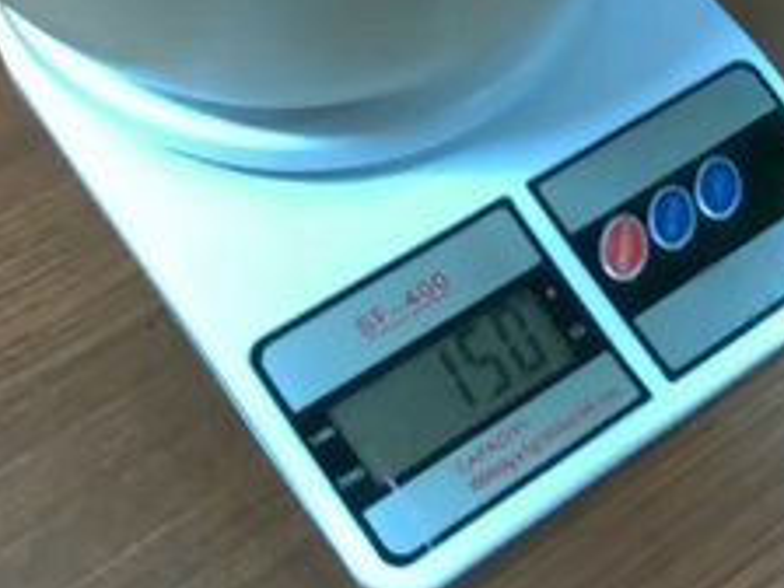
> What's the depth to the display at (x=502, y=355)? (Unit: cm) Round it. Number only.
24
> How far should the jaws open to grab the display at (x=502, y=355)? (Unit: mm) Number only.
20
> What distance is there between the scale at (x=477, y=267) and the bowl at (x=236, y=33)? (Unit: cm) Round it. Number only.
8
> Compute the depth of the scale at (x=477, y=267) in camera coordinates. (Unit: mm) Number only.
248
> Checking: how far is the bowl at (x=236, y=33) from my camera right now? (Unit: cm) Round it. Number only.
19
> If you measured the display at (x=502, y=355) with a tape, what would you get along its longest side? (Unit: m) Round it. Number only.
0.05
